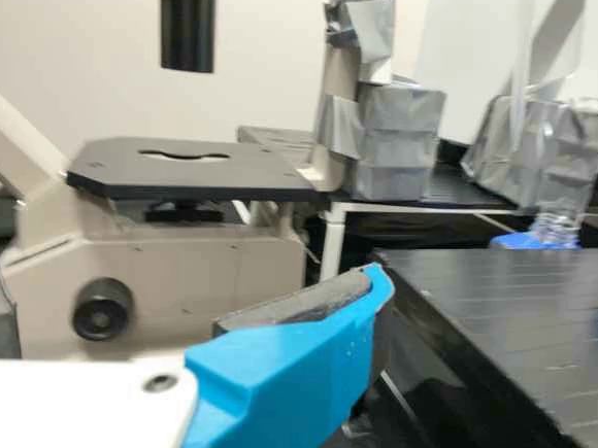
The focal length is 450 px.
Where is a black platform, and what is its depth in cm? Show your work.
Position in the image: (120, 167)
Edges: (70, 167), (296, 172)
Size in the image = sqrt((296 - 70)^2 + (172 - 167)^2) = 226 px
Real size ≈ 18.0 cm
Distance = focal length * real size / size in the image = 450 * 18.0 / 226 = 35.8 cm
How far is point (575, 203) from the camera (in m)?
0.508
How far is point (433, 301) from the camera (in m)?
0.264
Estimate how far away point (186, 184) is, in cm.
33.7
